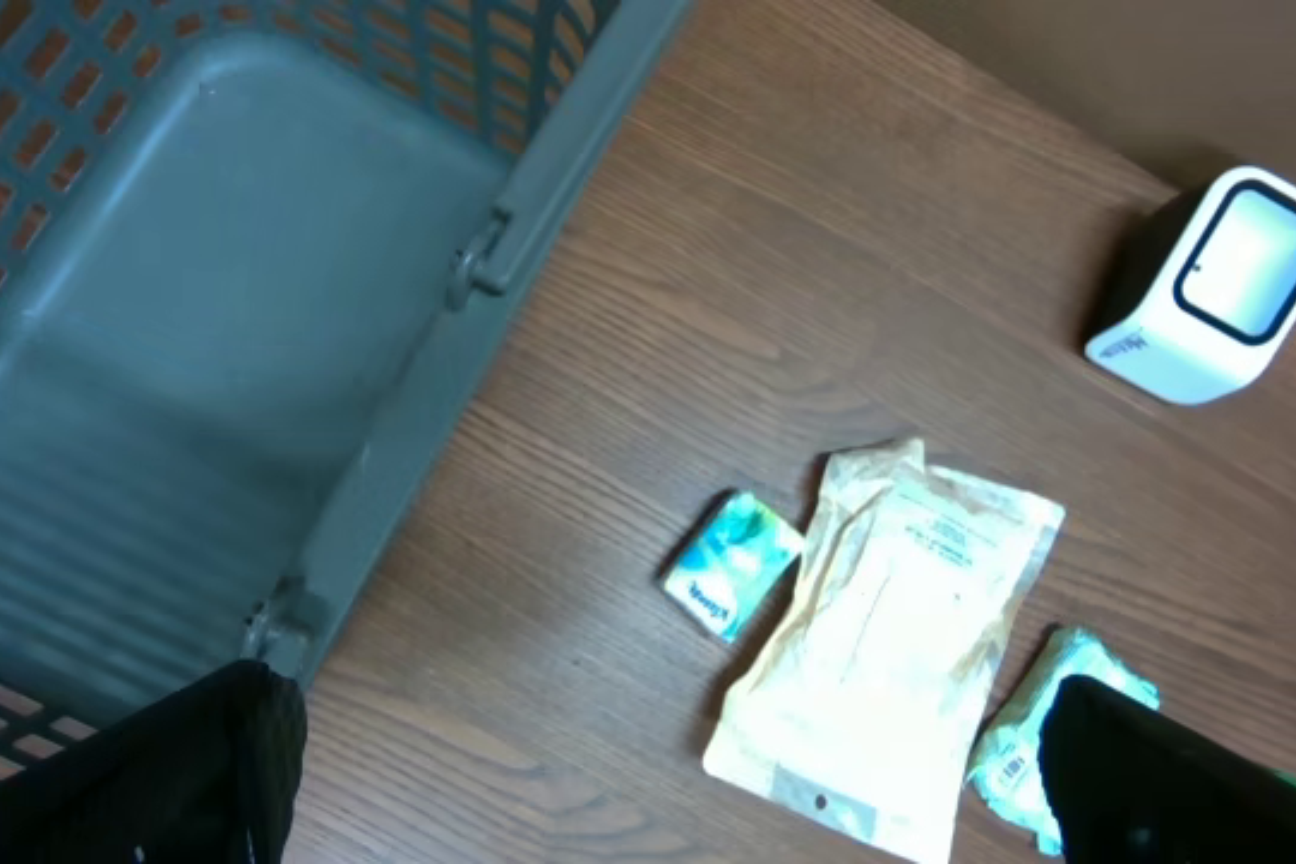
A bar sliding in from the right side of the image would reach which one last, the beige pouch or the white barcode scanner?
the beige pouch
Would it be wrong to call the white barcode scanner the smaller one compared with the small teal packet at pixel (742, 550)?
yes
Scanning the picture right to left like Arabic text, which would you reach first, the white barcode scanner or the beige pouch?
the white barcode scanner
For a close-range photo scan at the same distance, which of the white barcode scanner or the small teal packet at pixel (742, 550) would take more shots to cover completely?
the white barcode scanner
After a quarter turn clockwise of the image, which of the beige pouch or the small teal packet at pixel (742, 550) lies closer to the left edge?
the beige pouch
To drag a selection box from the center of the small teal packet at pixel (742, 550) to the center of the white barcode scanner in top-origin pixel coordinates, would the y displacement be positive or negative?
negative
